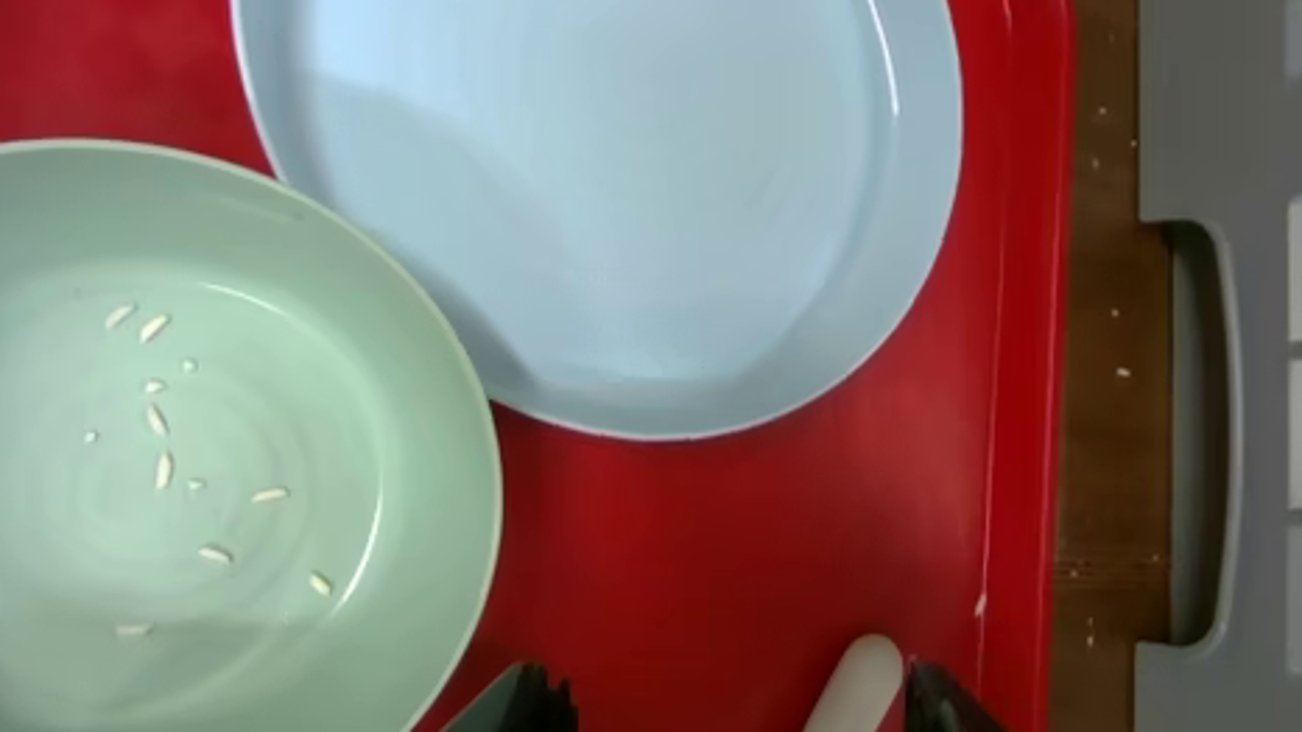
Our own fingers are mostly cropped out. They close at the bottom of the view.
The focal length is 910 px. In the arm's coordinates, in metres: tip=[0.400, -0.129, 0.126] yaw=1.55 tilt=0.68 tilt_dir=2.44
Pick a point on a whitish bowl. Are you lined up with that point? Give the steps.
Whitish bowl: pixel (149, 498)
Where the gripper would land, going straight down: (472, 557)
Gap right in the picture ≈ -0.066 m
Gap up in the picture ≈ 0.015 m
Picture right, in the arm's axes = (cos(yaw), sin(yaw)) = (cos(1.55), sin(1.55)) = (0.021, 1.000)
Picture up, in the arm's axes = (-sin(yaw), cos(yaw)) = (-1.000, 0.021)
Move = gap right × picture right + gap up × picture up = -0.066 × (0.021, 1.000) + 0.015 × (-1.000, 0.021) = (-0.016, -0.066) m
Target = tip + move = (0.400, -0.129) + (-0.016, -0.066) = (0.384, -0.195) m
Length of the move = √((-0.016)² + (-0.066)²) = 0.068 m
Lined up (within 0.02 m)? 0.068 ≥ 0.02, so no
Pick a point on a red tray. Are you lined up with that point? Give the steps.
Red tray: pixel (677, 526)
Where the gripper would land, going straight down: (472, 557)
Gap right in the picture ≈ 0.053 m
Gap up in the picture ≈ 0.005 m
Picture right, in the arm's axes = (cos(yaw), sin(yaw)) = (cos(1.55), sin(1.55)) = (0.021, 1.000)
Picture up, in the arm's axes = (-sin(yaw), cos(yaw)) = (-1.000, 0.021)
Move = gap right × picture right + gap up × picture up = 0.053 × (0.021, 1.000) + 0.005 × (-1.000, 0.021) = (-0.004, 0.053) m
Target = tip + move = (0.400, -0.129) + (-0.004, 0.053) = (0.396, -0.076) m
Length of the move = √((-0.004)² + 0.053²) = 0.053 m
Lined up (within 0.02 m)? 0.053 ≥ 0.02, so no
